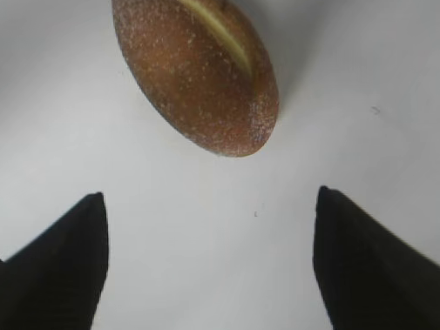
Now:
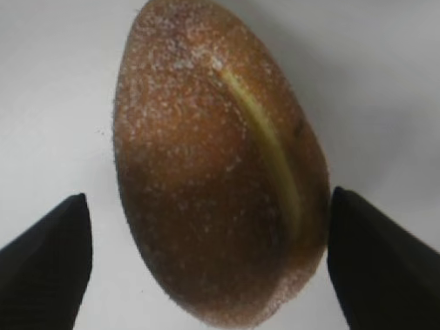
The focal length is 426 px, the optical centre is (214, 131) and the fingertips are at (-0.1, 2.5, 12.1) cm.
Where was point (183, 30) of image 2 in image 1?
out of view
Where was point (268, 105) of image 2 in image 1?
out of view
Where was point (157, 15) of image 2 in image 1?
out of view
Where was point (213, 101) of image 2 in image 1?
[168, 8]
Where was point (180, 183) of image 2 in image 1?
[165, 58]
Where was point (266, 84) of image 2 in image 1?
out of view
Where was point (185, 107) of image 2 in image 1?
[153, 16]
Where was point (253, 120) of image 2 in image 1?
[197, 12]
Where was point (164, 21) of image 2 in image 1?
out of view
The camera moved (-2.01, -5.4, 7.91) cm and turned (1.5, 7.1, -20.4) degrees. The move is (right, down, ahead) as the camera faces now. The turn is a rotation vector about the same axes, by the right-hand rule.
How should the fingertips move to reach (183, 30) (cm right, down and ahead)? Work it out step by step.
Same point in image 1: out of view, so can't triangulate
Estimated depth ≈ 12.1 cm
Right of the camera = (x − centre x) × depth ÷ focal length = (183 − 214) × 12.1 ÷ 426 = -0.9 cm
Down from the camera = (y − centre y) × depth ÷ focal length = (30 − 131) × 12.1 ÷ 426 = -2.9 cm
Offset = (right, down, depth) − fingertips = (-0.9, -2.9, 12.1) − (-0.1, 2.5, 12.1) = (-0.8, -5.4, 0.0) cm
Would closing now pinch that exact spot? no
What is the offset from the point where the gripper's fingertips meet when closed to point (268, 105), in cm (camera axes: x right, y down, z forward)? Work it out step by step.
Same point in image 1: out of view, so can't triangulate
Estimated depth ≈ 11.3 cm
Right of the camera = (x − centre x) × depth ÷ focal length = (268 − 214) × 11.3 ÷ 426 = 1.4 cm
Down from the camera = (y − centre y) × depth ÷ focal length = (105 − 131) × 11.3 ÷ 426 = -0.7 cm
Offset = (right, down, depth) − fingertips = (1.4, -0.7, 11.3) − (-0.1, 2.5, 12.1) = (1.5, -3.2, -0.8) cm
Would closing now pinch that exact spot? no
